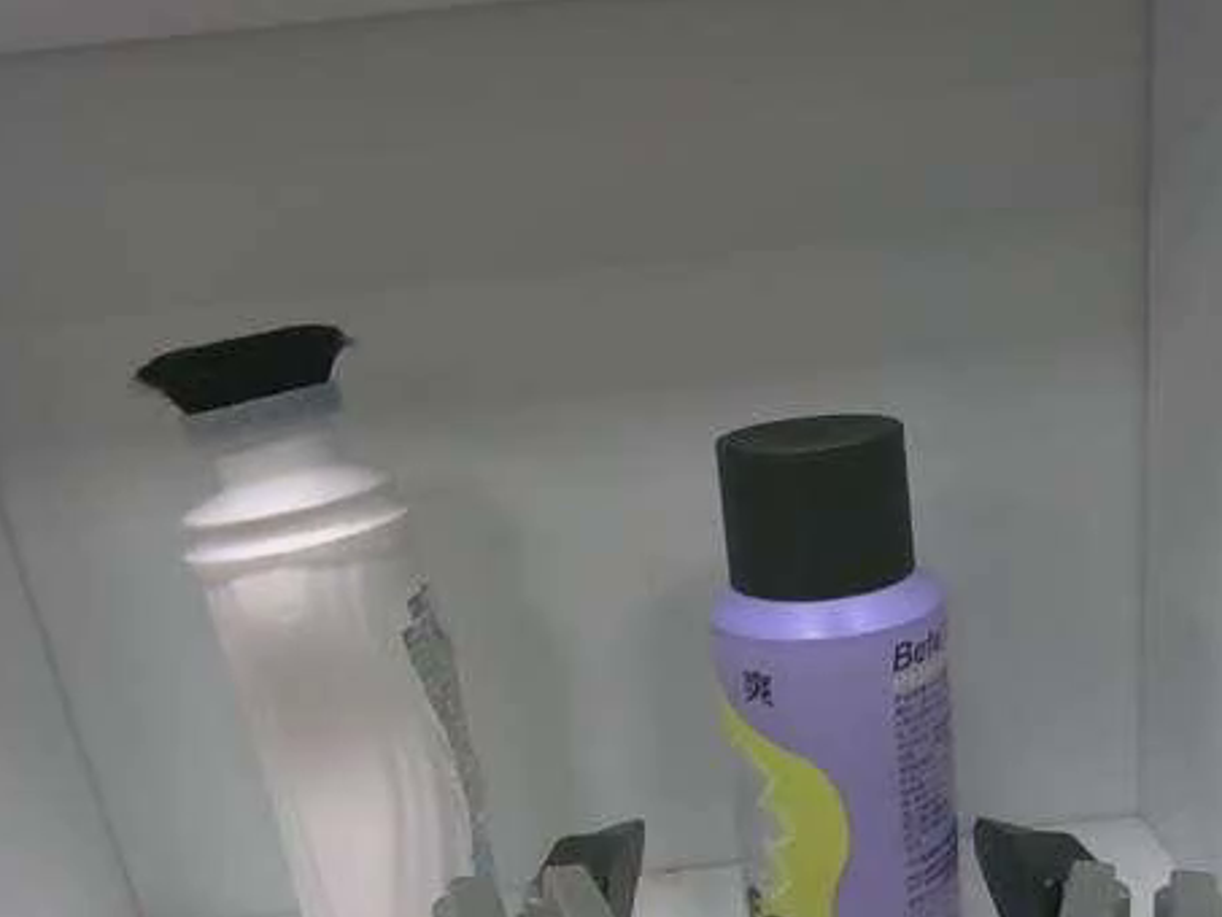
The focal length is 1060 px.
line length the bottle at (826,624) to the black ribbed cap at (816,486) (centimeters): 2
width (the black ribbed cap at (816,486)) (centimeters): 3
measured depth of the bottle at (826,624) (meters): 0.18
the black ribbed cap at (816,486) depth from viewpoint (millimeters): 175
